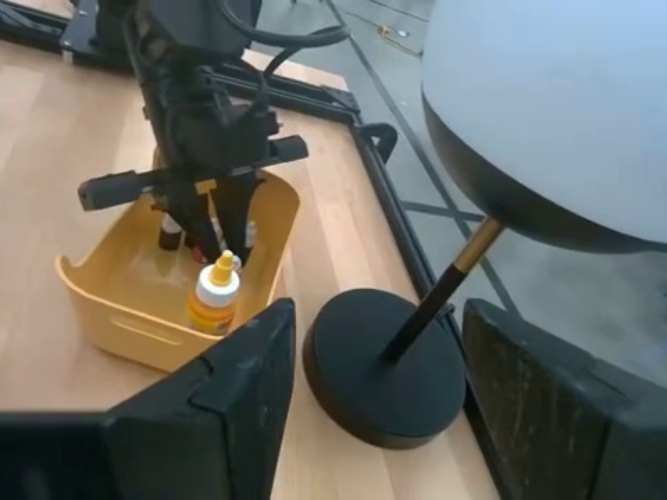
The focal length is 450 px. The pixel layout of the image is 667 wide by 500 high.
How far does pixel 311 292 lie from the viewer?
464 mm

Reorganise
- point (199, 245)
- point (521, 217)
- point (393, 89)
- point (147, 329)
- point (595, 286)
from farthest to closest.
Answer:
point (393, 89) > point (595, 286) > point (199, 245) > point (147, 329) > point (521, 217)

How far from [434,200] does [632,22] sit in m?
2.380

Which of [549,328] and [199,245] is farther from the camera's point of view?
[549,328]

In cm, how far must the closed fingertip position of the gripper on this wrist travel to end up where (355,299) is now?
33.6

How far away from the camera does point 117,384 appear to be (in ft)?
1.065

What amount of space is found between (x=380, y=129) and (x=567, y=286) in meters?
2.056

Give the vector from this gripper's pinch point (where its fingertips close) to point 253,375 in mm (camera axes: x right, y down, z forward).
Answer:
(-21, 1, -41)

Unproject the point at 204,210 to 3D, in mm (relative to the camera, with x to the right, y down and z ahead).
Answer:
(-101, -31, 351)

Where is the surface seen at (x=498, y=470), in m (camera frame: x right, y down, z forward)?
(0.142, 0.190, 0.388)

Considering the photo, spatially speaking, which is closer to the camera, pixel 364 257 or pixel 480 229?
pixel 480 229

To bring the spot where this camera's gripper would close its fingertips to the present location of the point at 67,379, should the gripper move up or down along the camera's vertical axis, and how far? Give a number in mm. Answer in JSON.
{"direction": "down", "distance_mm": 74}

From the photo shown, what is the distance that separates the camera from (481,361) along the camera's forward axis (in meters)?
0.089

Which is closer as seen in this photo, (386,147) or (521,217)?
(521,217)

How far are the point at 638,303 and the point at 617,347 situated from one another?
1.845ft

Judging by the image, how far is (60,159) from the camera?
0.459 meters

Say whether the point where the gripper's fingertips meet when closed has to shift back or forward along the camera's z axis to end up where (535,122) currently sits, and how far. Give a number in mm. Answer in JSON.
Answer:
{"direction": "forward", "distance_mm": 97}

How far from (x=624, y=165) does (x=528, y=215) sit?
0.050 meters

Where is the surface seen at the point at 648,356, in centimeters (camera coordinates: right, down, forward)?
(153.5, 51.9, 219.5)

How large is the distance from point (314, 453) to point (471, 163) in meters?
0.247

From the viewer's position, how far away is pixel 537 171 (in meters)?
0.210

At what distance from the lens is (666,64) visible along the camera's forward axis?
0.174 meters

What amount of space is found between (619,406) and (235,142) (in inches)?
11.49

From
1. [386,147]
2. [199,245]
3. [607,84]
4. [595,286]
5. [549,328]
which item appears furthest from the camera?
[595,286]

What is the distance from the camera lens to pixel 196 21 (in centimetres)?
27.4

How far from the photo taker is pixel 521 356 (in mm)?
74

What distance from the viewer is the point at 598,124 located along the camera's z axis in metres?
0.192
